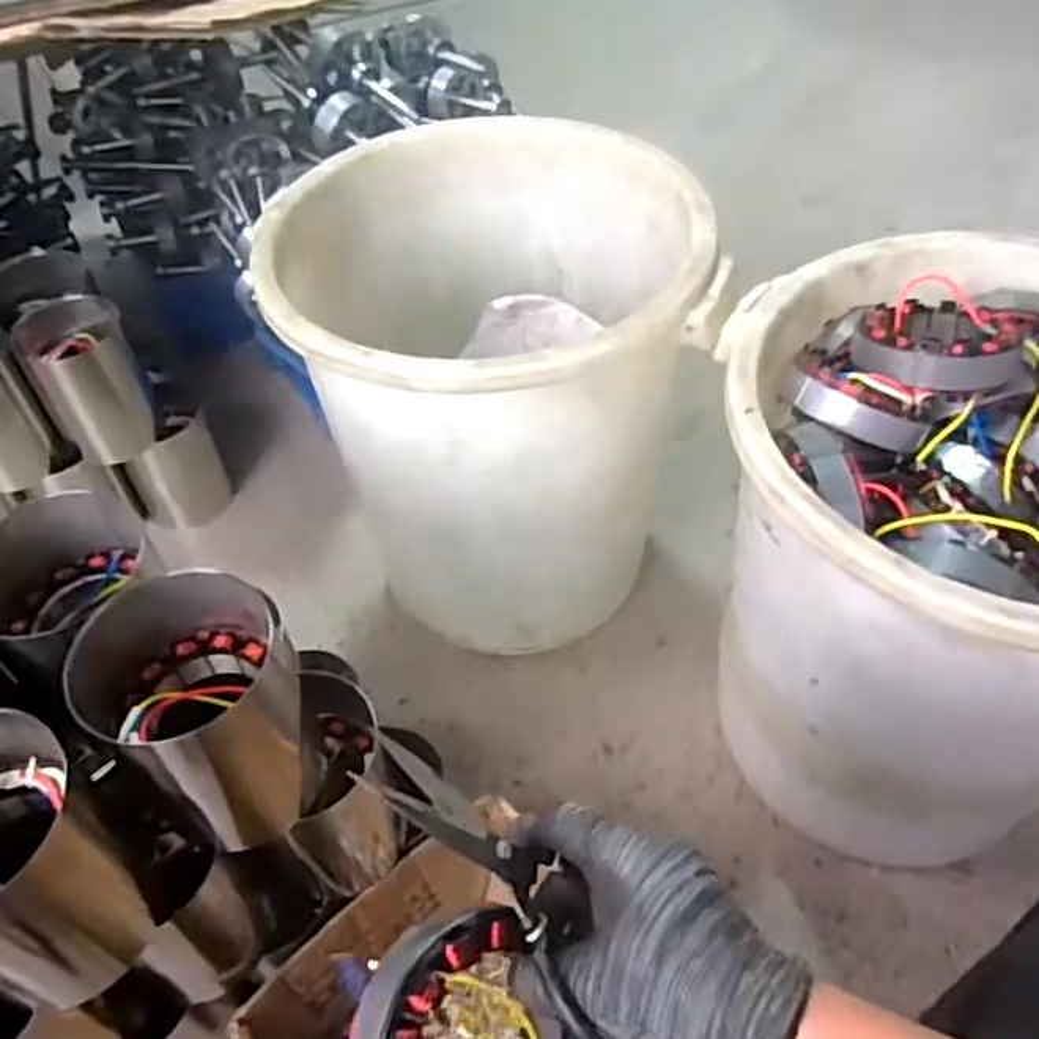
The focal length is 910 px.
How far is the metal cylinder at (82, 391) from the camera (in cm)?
110.8
